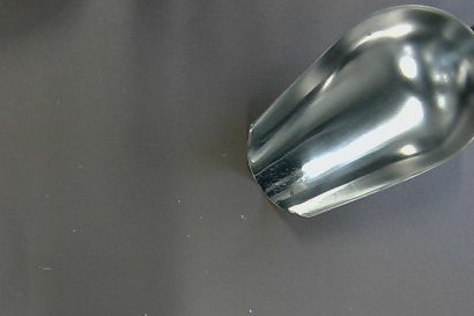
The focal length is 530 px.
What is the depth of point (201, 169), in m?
0.361
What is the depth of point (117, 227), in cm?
36.5
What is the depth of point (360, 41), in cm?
32.4
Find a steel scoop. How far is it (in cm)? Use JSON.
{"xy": [369, 115], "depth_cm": 32.9}
